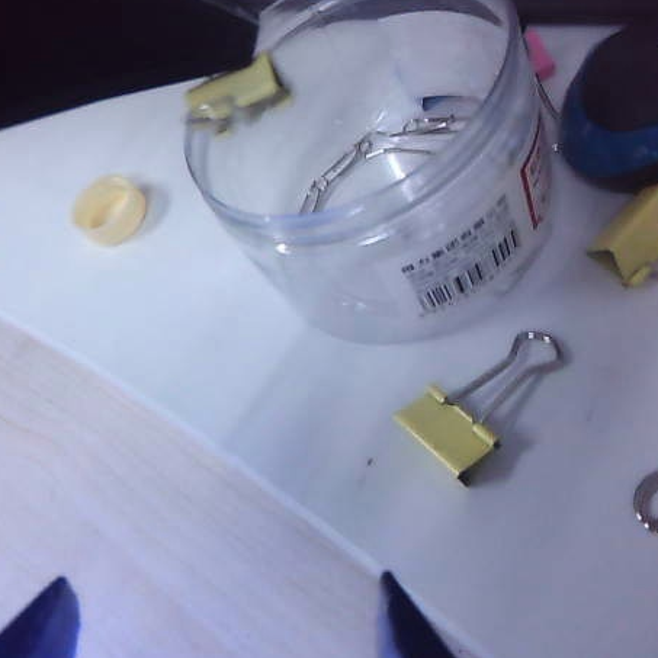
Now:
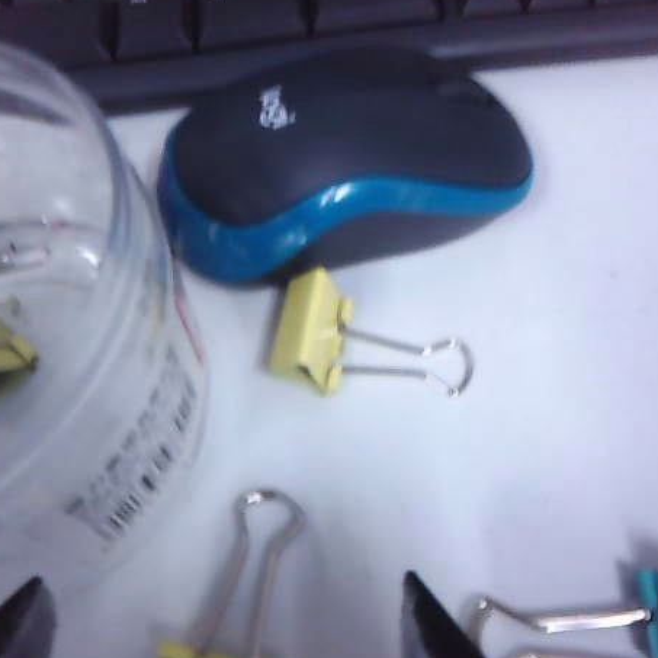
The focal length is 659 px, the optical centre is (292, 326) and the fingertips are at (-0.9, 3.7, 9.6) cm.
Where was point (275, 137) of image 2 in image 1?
out of view
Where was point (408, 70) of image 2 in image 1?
out of view
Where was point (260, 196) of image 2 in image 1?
[637, 110]
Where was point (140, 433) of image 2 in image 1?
[461, 244]
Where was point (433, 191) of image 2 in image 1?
out of view
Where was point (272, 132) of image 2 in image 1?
out of view
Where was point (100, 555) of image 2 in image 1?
[417, 316]
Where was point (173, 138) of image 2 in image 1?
[594, 50]
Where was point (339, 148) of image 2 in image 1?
out of view
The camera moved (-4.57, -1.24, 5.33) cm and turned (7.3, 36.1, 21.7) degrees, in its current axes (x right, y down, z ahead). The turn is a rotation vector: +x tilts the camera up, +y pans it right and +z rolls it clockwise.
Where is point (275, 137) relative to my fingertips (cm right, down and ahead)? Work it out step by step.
Same point in image 1: out of view, so can't triangulate
Depth ≈ 15.0 cm
Right of the camera = (x - centre x) * depth / focal length = (275 - 292) * 15.0 / 659 = -0.4 cm
Down from the camera = (y - centre y) * depth / focal length = (137 - 326) * 15.0 / 659 = -4.3 cm
From the fingertips = (right, down, depth) - fingertips = (-0.4, -4.3, 15.0) - (-0.9, 3.7, 9.6) = (0.5, -8.0, 5.4) cm
If I closed now, would that point be between the fingertips? no
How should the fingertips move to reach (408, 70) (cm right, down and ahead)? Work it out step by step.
Same point in image 1: out of view, so can't triangulate
Depth ≈ 16.8 cm
Right of the camera = (x - centre x) * depth / focal length = (408 - 292) * 16.8 / 659 = 3.0 cm
Down from the camera = (y - centre y) * depth / focal length = (70 - 326) * 16.8 / 659 = -6.5 cm
From the fingertips = (right, down, depth) - fingertips = (3.0, -6.5, 16.8) - (-0.9, 3.7, 9.6) = (3.9, -10.2, 7.2) cm
If I closed now, would that point be between the fingertips? no
